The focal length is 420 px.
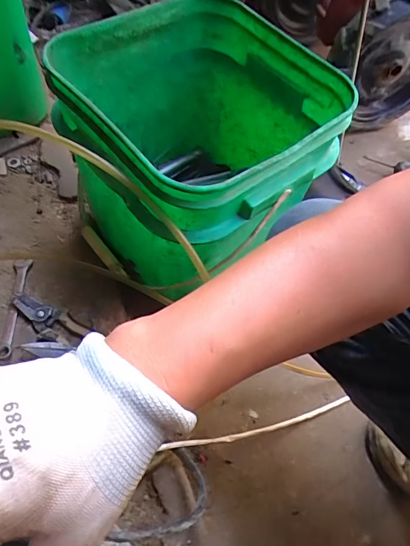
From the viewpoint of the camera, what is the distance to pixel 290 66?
0.58 meters

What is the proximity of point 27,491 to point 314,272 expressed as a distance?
0.17 metres

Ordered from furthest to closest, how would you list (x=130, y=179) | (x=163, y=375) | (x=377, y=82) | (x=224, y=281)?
1. (x=377, y=82)
2. (x=130, y=179)
3. (x=224, y=281)
4. (x=163, y=375)

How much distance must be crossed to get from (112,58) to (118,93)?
55 millimetres

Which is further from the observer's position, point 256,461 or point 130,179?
point 256,461

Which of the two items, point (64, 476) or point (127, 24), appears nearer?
point (64, 476)

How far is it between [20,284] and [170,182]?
373 mm

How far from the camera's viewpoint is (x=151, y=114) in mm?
702

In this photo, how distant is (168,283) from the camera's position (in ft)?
1.96

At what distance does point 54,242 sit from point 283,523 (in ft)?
1.79

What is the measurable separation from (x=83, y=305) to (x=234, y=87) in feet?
1.42

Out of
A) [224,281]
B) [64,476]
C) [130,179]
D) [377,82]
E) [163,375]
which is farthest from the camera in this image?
[377,82]

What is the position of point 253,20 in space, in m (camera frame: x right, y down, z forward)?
(0.073, -0.379, 0.618)

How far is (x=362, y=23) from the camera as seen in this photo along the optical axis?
689 millimetres

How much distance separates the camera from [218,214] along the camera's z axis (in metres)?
0.46

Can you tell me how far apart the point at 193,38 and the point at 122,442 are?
63.4cm

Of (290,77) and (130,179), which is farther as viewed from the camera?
(290,77)

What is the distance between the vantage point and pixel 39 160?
0.79 metres

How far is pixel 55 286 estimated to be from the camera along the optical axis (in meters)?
0.65

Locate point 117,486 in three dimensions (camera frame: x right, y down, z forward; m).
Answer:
(-0.037, 0.091, 0.178)

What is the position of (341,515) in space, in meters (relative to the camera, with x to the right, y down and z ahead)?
(0.189, 0.336, 0.577)

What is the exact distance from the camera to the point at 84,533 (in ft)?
0.56

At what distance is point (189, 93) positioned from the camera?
2.319 feet
